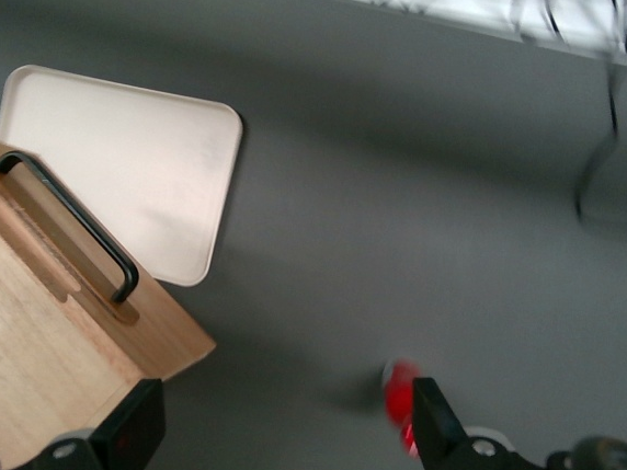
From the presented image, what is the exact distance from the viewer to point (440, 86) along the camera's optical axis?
1.916 feet

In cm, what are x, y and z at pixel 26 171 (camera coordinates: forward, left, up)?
(35.5, 24.4, 5.4)

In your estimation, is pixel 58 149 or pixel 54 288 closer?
pixel 54 288

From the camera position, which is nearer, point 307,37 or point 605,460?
point 605,460

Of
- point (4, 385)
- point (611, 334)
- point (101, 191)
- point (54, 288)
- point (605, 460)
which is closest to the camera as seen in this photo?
point (605, 460)

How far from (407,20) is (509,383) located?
52.1cm

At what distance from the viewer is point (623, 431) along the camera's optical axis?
558mm

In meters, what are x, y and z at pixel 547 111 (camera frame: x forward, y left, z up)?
(0.570, -0.315, 0.167)

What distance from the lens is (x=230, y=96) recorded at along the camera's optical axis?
2.008ft

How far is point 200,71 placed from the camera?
616mm

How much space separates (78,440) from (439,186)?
547 mm

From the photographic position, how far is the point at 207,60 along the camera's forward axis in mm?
615

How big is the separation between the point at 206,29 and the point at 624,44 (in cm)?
57.1

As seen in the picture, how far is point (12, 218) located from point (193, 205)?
0.314 m

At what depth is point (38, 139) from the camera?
64.0 centimetres

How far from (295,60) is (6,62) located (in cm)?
45.2

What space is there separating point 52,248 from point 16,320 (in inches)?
3.12

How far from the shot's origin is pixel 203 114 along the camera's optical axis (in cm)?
61.6

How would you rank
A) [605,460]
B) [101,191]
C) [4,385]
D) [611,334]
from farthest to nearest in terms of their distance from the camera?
[101,191] → [611,334] → [4,385] → [605,460]

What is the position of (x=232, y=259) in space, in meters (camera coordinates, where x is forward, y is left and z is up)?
(0.612, 0.117, -0.035)

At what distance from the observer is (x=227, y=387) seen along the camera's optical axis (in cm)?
61.1

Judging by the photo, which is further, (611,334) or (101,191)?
(101,191)

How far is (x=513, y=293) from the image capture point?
57.2cm
